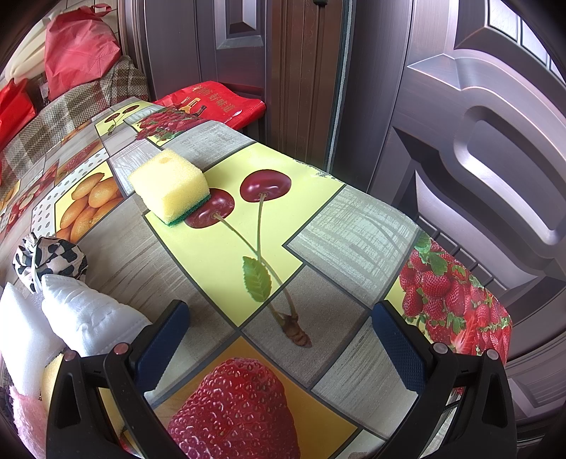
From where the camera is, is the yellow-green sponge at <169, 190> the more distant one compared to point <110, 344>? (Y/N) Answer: Y
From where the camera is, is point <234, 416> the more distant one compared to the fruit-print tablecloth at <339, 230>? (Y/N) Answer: N
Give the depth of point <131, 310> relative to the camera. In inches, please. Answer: 3.5 inches
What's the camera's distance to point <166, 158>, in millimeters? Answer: 144 millimeters
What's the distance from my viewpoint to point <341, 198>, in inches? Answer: 6.1 inches
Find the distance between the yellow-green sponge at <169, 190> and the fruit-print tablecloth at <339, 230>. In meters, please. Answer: 0.114 meters
